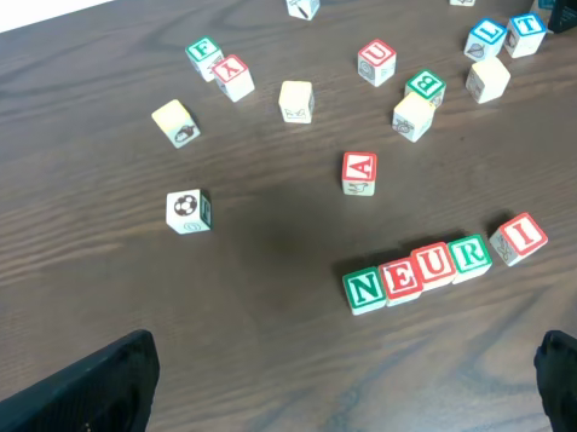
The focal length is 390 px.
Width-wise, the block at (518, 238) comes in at 3.9 cm.
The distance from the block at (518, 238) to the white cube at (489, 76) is 17.1 cm.
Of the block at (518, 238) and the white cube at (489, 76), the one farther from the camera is the white cube.
